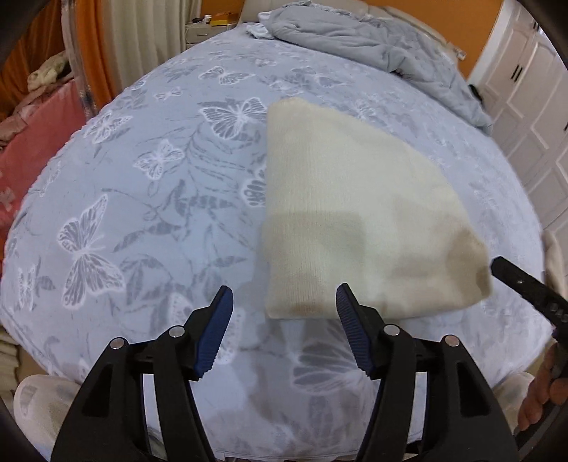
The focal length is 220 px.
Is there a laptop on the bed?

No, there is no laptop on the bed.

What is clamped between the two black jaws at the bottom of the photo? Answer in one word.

Nothing

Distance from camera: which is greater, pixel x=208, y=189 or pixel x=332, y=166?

pixel x=208, y=189

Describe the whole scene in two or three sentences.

A cream piece of fabric is spread out on a bed with a pale blue-grey, butterfly-patterned cover. Black gripper jaws reach in from the bottom, and part of a person's hand is visible at the right edge beside another black tip. A grey cloth lies at the far end of the bed.

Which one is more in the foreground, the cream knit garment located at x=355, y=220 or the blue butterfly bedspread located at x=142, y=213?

cream knit garment

